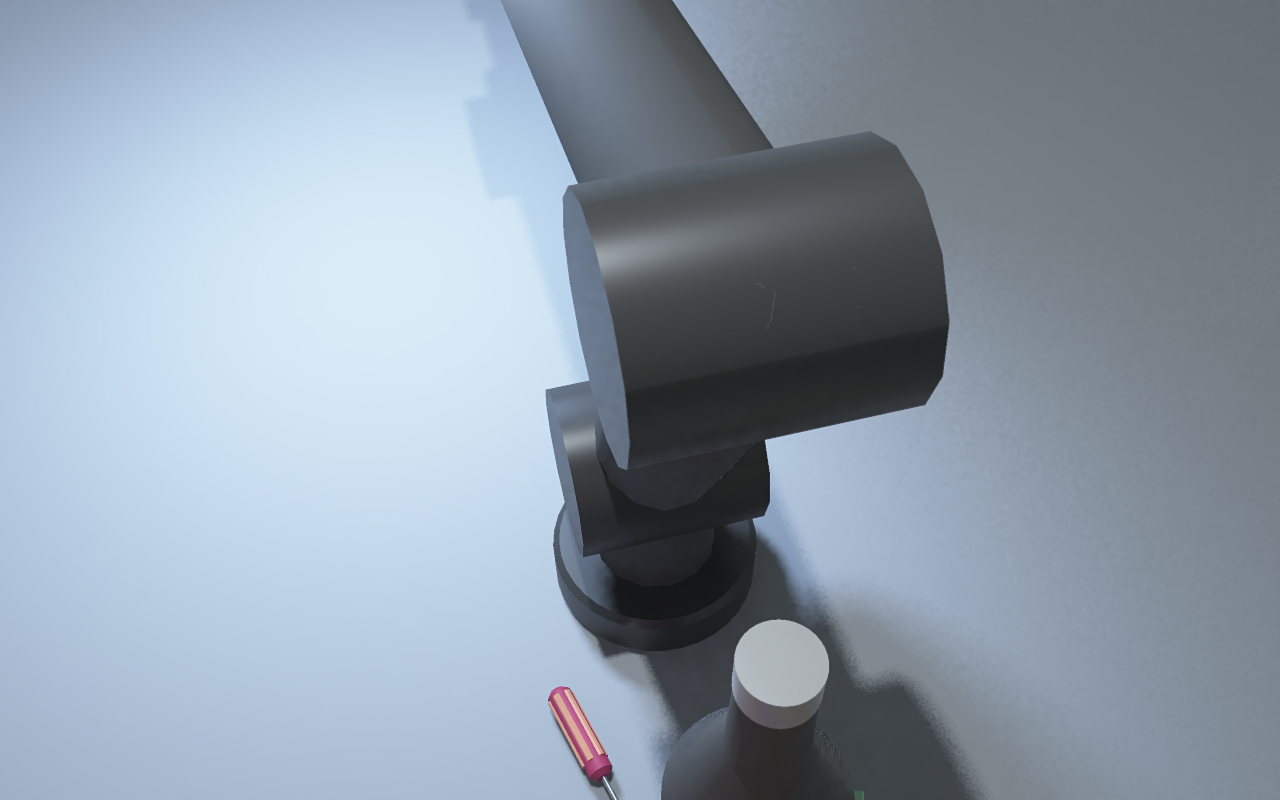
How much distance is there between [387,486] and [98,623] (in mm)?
192

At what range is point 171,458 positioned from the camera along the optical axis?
0.802 meters

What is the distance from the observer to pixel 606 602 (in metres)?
0.690

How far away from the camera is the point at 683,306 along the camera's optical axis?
344 mm

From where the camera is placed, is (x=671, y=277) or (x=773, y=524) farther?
(x=773, y=524)

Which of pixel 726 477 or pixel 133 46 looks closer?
pixel 726 477

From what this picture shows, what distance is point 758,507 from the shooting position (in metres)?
0.635

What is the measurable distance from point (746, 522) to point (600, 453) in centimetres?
16.6

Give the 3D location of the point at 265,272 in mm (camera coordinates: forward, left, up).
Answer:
(912, 288, 98)

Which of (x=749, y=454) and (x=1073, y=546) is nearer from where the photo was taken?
(x=749, y=454)

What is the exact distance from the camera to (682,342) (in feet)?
1.136

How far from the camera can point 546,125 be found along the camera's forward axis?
3.342 feet

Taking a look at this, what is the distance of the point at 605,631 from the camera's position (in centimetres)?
70.2

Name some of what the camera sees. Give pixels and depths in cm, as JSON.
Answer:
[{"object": "screwdriver", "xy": [581, 736], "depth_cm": 66.1}]

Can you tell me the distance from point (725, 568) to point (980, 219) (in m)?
0.403

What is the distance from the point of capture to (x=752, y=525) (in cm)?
72.5

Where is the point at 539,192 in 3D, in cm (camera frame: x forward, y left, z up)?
(96.5, 8.2, 16.9)

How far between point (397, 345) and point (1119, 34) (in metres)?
0.722
